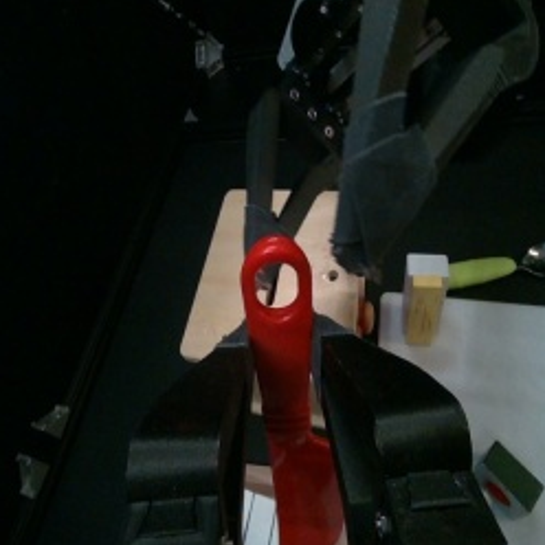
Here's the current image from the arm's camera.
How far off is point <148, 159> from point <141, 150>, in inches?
~0.6 in.

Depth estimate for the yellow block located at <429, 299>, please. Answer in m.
~0.309 m.

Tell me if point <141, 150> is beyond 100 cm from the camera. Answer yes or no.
No.

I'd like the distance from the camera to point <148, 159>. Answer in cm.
~52.5 cm.

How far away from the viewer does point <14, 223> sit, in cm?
~34.4 cm.

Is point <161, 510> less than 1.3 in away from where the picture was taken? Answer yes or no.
No.

